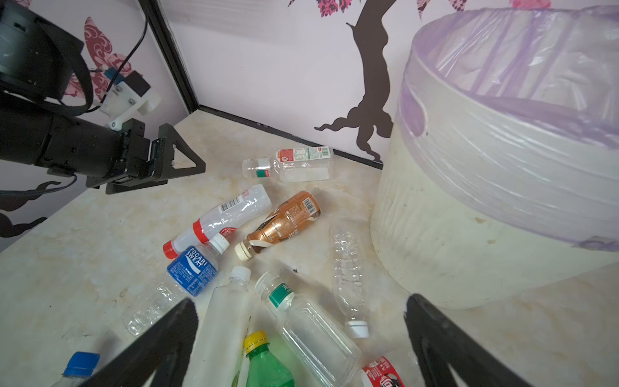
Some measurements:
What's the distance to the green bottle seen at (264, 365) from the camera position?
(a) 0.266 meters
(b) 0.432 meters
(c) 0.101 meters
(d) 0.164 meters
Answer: (a)
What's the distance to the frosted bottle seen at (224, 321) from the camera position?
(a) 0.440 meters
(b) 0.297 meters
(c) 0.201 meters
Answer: (b)
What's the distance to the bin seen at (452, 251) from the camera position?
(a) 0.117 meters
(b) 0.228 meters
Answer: (b)
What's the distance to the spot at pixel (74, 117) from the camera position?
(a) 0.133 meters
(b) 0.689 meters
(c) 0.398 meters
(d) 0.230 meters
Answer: (d)
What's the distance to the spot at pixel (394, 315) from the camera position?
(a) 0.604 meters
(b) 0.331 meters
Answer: (b)
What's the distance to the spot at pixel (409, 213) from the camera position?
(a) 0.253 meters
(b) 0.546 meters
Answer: (a)
